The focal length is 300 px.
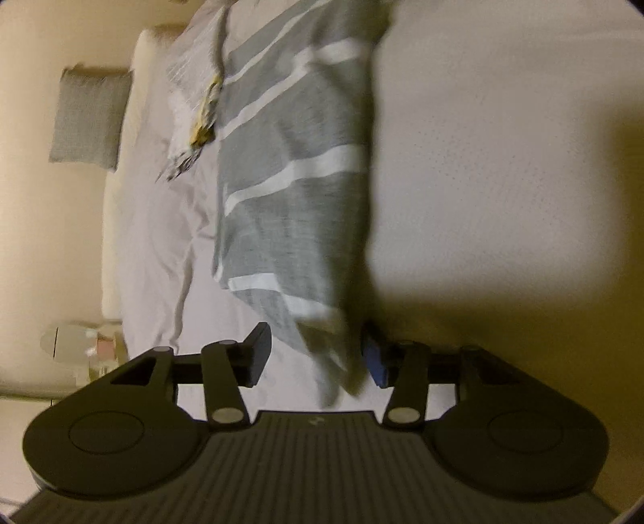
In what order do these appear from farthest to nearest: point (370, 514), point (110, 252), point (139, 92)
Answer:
point (110, 252)
point (139, 92)
point (370, 514)

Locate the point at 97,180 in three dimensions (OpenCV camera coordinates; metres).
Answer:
(-1.075, -0.403, 1.115)

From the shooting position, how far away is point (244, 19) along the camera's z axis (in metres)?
0.341

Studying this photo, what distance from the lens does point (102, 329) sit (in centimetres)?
148.9

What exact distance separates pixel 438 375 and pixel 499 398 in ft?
0.101

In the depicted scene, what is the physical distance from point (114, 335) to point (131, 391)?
1961 mm

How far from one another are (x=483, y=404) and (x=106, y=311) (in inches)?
73.83

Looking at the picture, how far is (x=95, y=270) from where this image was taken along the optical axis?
1.313 metres

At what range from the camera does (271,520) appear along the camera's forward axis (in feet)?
0.116

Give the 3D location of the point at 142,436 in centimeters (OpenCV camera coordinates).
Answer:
(-3.9, 3.7, 4.9)

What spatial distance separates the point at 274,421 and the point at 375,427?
0.076 ft

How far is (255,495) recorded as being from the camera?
4.0cm

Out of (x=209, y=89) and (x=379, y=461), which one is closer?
(x=379, y=461)

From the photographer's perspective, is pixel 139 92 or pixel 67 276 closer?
pixel 139 92

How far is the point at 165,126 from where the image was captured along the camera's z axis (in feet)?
2.180

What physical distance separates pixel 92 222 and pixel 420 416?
64.96 inches

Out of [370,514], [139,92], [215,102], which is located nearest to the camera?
[370,514]

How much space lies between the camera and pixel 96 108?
85.1 cm

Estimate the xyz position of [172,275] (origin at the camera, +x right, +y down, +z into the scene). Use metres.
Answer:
(-0.285, 0.020, 0.530)

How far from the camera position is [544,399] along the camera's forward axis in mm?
58

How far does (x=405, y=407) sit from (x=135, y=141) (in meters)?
1.315

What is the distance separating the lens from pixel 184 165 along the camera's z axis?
50.3cm

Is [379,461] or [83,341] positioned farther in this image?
[83,341]
